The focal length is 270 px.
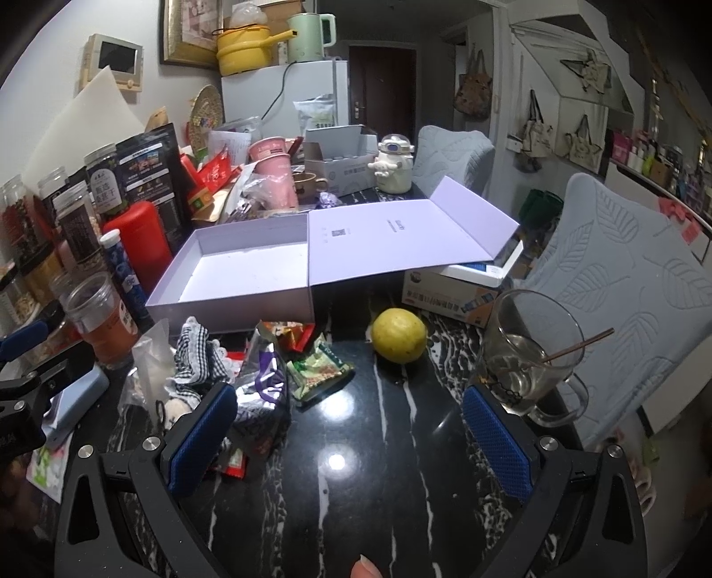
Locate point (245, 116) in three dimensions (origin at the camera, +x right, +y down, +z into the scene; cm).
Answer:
(-42.4, -75.6, 86.2)

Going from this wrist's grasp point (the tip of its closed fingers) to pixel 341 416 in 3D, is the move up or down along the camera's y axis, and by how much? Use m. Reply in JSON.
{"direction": "down", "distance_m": 0.070}

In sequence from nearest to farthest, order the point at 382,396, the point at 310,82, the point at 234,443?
1. the point at 234,443
2. the point at 382,396
3. the point at 310,82

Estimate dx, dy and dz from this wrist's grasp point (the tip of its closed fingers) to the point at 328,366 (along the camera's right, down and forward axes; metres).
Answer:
(-0.022, 0.025, 0.135)

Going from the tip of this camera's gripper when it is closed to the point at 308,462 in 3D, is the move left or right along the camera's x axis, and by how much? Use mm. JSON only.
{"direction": "left", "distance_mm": 38}

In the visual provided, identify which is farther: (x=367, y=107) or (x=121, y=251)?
(x=367, y=107)

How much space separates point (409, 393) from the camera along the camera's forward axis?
26.0 centimetres

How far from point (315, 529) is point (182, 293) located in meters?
0.385

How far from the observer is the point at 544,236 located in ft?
5.314

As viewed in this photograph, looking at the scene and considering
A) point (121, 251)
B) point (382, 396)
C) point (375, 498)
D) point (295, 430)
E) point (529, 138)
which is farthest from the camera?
point (529, 138)

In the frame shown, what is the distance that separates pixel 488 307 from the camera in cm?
30.3

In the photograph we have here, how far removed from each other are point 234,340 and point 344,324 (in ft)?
0.456

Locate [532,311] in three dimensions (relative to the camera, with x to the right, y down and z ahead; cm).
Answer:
(16.3, 0.7, 20.6)

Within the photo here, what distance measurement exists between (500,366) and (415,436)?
10.2 centimetres

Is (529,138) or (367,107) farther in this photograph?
(367,107)

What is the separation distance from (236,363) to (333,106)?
792 millimetres

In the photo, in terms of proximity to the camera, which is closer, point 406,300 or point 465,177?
point 406,300

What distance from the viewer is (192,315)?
11.81 inches

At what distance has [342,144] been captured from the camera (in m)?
0.691

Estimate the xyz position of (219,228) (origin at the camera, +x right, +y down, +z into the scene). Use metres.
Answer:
(-0.242, -0.139, 0.452)

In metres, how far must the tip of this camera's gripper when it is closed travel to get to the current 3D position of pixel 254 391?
0.127

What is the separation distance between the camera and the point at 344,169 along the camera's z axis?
2.145 ft

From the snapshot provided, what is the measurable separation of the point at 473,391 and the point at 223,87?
1.257 m

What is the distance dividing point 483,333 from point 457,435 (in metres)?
0.147

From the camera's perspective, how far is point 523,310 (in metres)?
0.209

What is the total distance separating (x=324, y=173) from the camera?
621mm

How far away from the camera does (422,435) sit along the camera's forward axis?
0.225 meters
